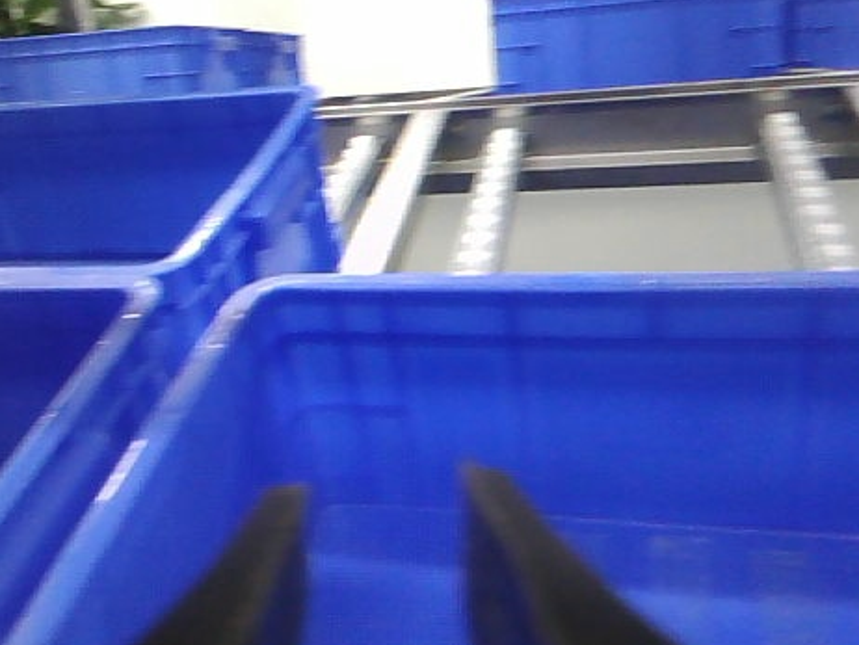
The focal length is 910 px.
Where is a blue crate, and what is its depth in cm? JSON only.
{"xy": [692, 26], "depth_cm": 139.1}
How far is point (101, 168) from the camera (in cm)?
87.0
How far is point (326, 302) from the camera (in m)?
0.49
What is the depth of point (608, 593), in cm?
8.2
